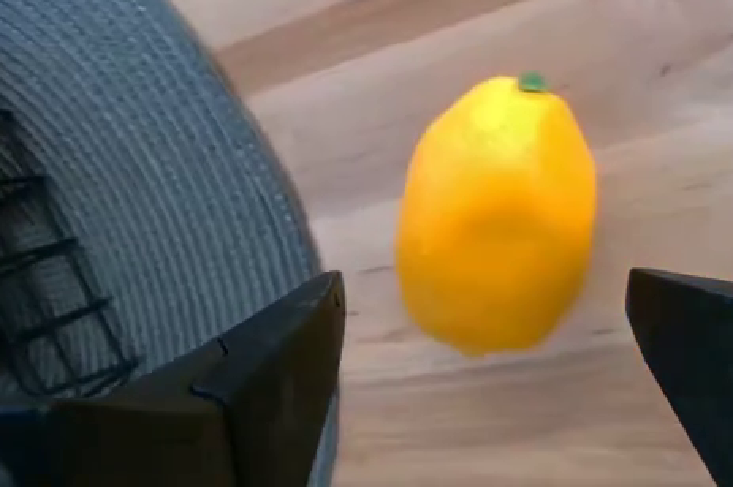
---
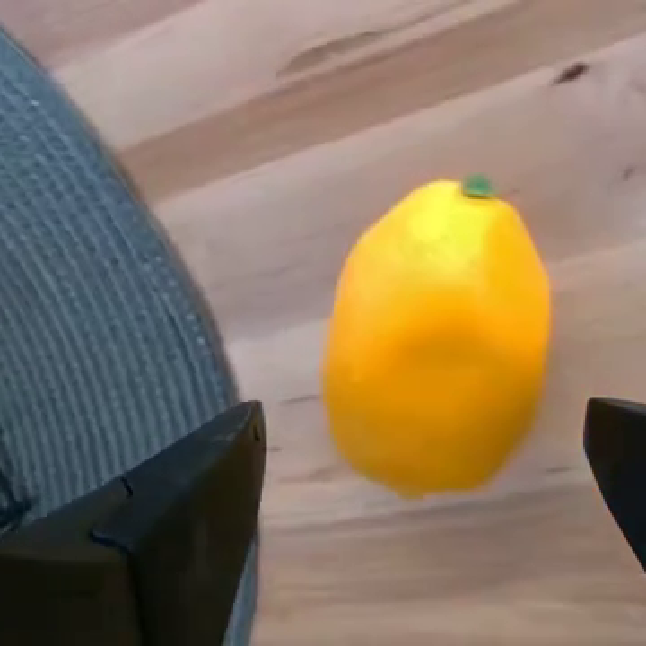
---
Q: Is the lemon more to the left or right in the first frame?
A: right
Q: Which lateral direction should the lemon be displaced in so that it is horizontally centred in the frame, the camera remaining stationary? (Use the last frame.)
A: left
